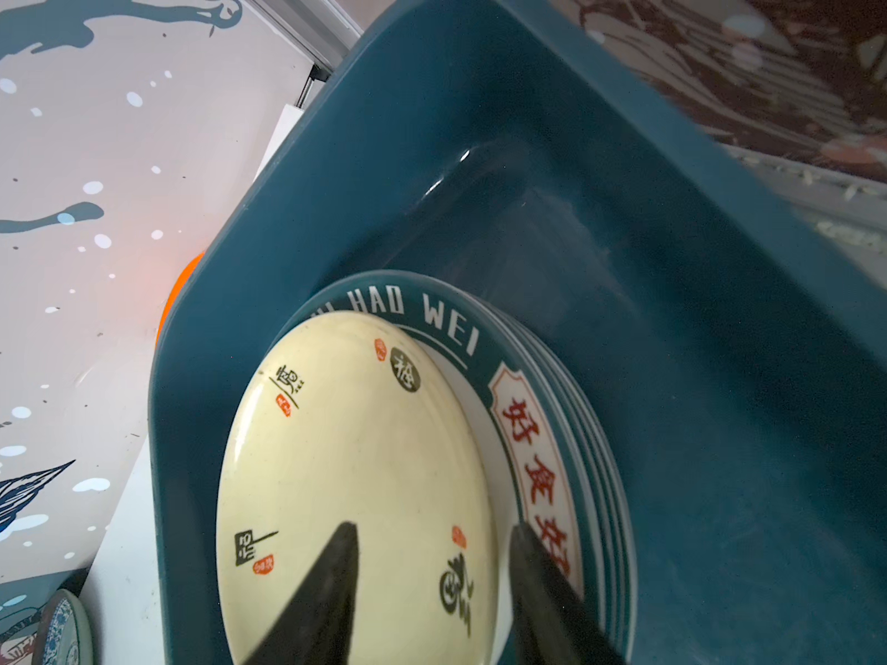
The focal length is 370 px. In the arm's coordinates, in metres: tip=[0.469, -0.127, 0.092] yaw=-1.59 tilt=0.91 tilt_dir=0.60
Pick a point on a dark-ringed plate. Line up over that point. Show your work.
Dark-ringed plate: pixel (531, 460)
Going straight down, the gripper lands at: (473, 522)
Error right in the picture ≈ 0.018 m
Error up in the picture ≈ 0.017 m
Picture right, in the arm's axes = (cos(yaw), sin(yaw)) = (cos(-1.59), sin(-1.59)) = (-0.019, -1.000)
Picture up, in the arm's axes = (-sin(yaw), cos(yaw)) = (1.000, -0.019)
Move = error right * picture right + error up * picture up = 0.018 * (-0.019, -1.000) + 0.017 * (1.000, -0.019) = (0.017, -0.018) m
New position = tip + move = (0.469, -0.127) + (0.017, -0.018) = (0.486, -0.145) m
Length of the move = sqrt(0.017^2 + (-0.018)^2) = 0.025 m
Lined up to begin with (within 0.02 m)? 0.025 >= 0.02, so no
